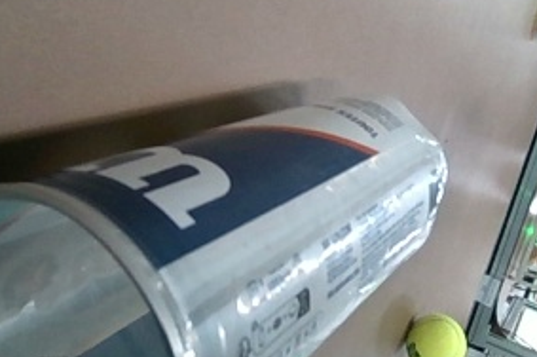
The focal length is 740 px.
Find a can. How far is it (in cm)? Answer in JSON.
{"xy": [188, 266], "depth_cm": 14.3}
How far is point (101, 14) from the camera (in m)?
0.18
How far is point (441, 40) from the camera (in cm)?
51.2
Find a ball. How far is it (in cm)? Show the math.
Position in the image: (437, 346)
Opposite edges: (407, 345), (465, 345)
Span in pixels = 465 − 407 = 58 px
Physical span ≈ 6.4 cm
Depth = focal length × physical span / span in pixels = 740 × 6.4 / 58 = 81.7 cm
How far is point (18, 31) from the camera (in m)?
0.16
